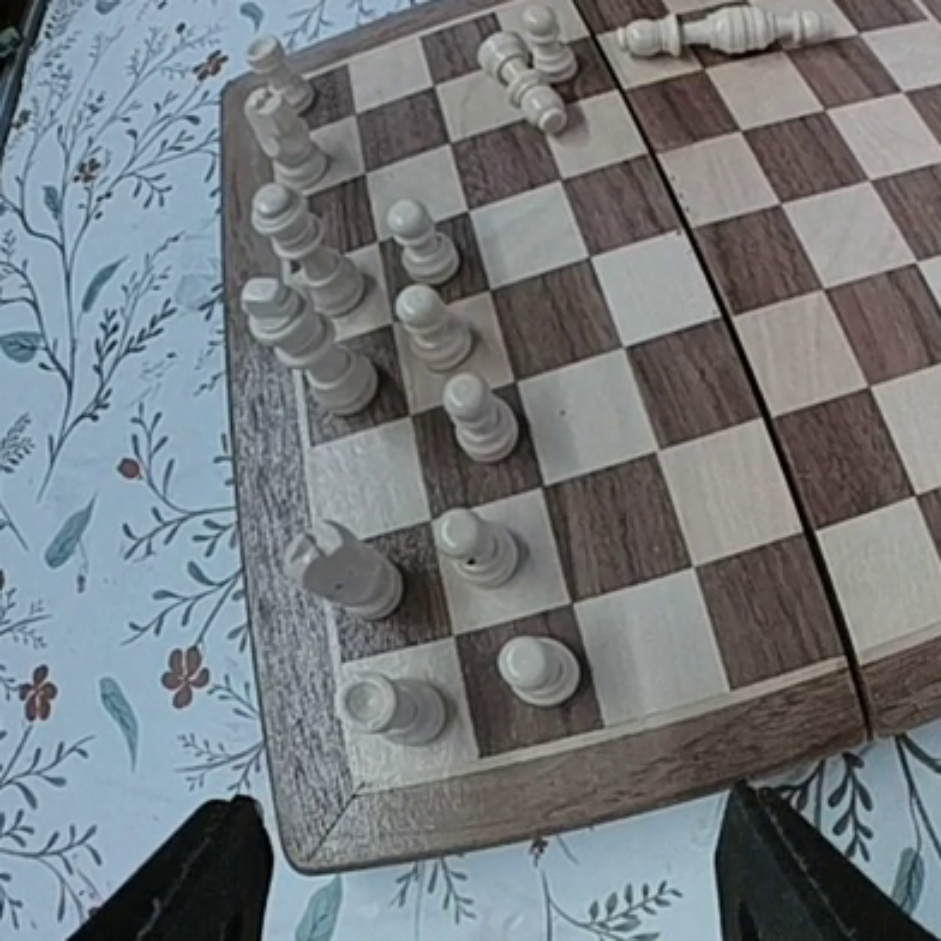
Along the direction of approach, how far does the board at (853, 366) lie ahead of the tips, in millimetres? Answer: ~119 millimetres.
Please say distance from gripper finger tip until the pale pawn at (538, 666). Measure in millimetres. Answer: ~70 millimetres.
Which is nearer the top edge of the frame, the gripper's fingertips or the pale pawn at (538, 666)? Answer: The pale pawn at (538, 666).
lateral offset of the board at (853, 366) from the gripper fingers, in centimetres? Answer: Right by 9.6 centimetres.
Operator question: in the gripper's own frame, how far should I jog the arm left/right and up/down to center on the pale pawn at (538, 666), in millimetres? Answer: Right by 12 millimetres, down by 28 millimetres.
